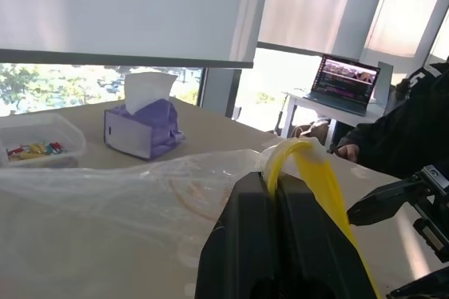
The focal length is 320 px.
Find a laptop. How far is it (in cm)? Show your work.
Pixel: (347, 82)
Edge pixels: (315, 76), (371, 92)
Apparent span = √((371 − 315)² + (92 − 76)²) = 58 px
True span ≈ 28.7 cm
Distance from the camera = focal length × true span ÷ apparent span = 320 × 28.7 ÷ 58 = 158.3 cm
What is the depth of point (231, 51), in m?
1.33
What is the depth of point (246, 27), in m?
1.34
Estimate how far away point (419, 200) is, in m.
0.26
